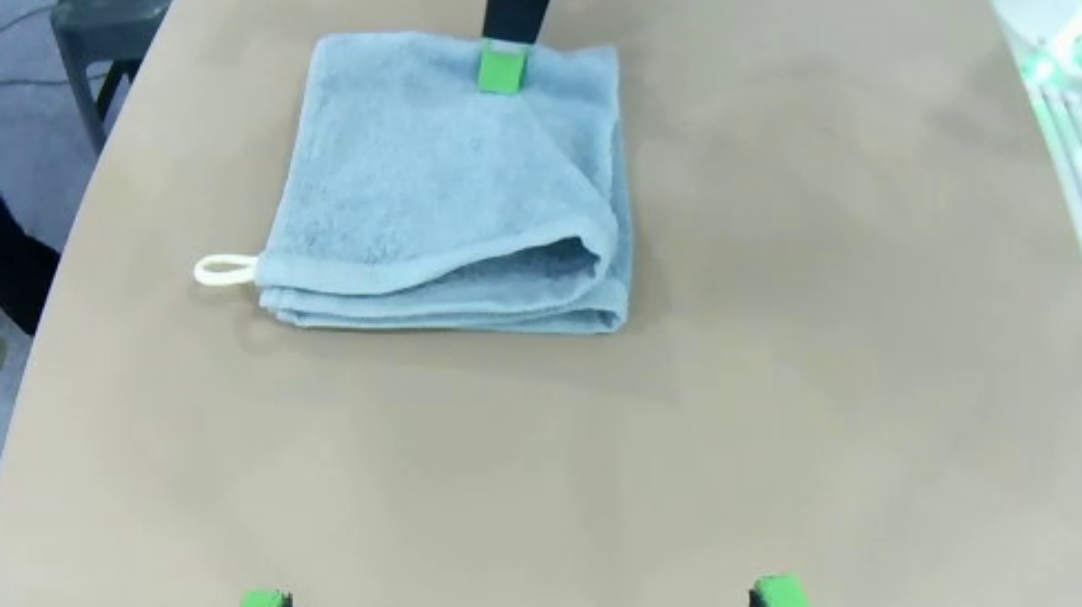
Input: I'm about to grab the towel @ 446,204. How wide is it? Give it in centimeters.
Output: 17.1 cm
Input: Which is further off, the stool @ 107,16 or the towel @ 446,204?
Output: The stool
